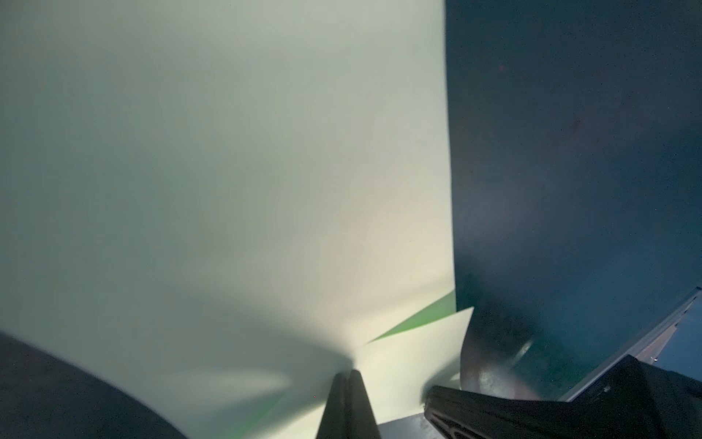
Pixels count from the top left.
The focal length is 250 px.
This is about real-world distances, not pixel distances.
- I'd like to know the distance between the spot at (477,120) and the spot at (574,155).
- 6.5 centimeters.
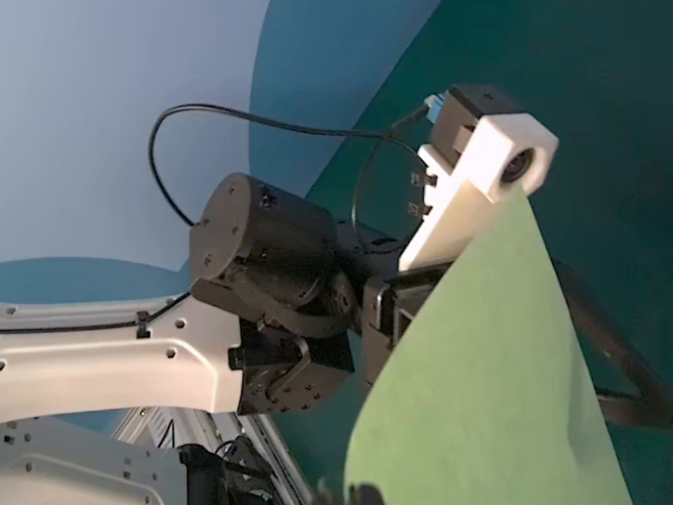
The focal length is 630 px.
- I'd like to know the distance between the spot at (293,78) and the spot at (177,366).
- 52.5 centimeters.
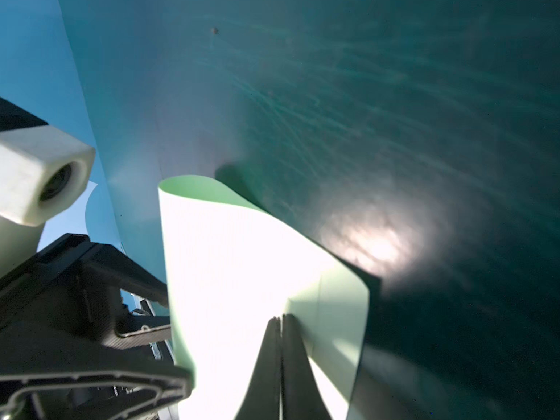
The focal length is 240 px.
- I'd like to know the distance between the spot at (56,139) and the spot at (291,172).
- 10.4 centimeters.
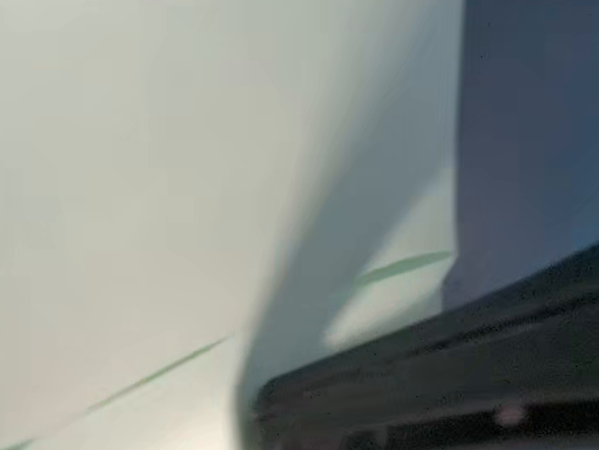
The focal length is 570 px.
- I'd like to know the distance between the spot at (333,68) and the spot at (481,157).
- 4.4 centimeters.
